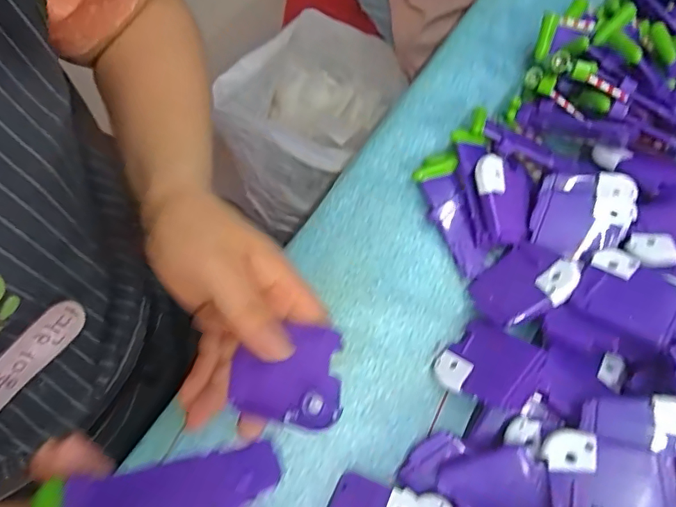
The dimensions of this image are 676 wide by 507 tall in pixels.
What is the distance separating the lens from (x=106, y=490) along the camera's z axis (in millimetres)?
182

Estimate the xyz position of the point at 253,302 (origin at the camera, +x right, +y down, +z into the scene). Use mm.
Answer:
(-43, 25, 246)

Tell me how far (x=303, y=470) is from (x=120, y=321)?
0.577 feet

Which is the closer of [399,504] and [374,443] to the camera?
[399,504]

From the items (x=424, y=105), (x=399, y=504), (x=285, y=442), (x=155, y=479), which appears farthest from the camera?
(x=424, y=105)

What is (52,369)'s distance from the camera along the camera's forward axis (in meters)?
0.315

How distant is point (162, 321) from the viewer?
17.27 inches

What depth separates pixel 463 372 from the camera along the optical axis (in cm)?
32.1

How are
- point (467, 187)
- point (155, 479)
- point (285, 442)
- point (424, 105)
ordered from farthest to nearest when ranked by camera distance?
1. point (424, 105)
2. point (467, 187)
3. point (285, 442)
4. point (155, 479)

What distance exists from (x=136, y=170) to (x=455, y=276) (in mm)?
233

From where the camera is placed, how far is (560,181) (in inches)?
13.89

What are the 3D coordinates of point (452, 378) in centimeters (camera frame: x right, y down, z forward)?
(7.6, 8.2, 32.1)

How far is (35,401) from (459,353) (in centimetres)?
27.6

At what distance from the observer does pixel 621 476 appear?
0.854 ft

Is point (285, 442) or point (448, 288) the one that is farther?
point (448, 288)

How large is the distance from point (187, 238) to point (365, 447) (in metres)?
0.182

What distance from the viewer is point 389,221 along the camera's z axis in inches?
14.68

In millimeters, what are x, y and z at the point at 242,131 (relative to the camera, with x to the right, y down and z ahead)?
(-148, -188, 755)

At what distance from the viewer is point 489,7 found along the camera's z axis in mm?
457

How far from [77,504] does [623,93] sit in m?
0.397

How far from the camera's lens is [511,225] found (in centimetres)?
35.0

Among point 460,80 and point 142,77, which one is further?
point 460,80

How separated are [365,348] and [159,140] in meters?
0.190
